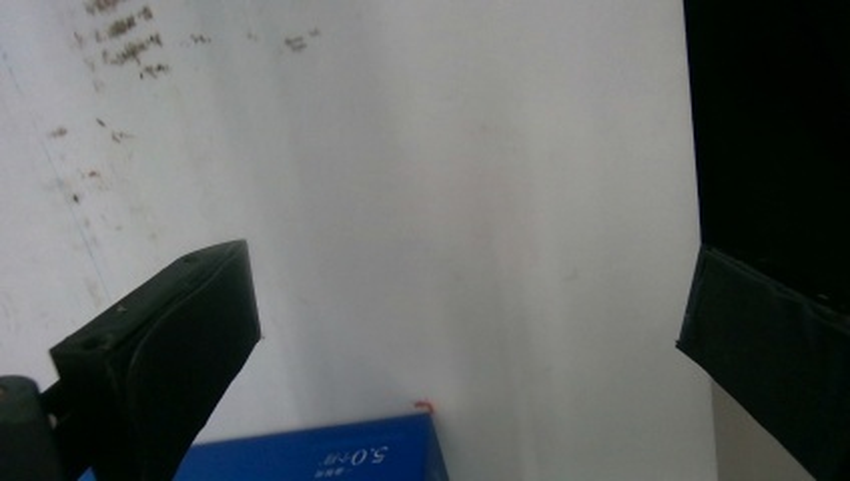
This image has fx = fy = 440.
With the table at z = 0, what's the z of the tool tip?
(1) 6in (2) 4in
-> (2)
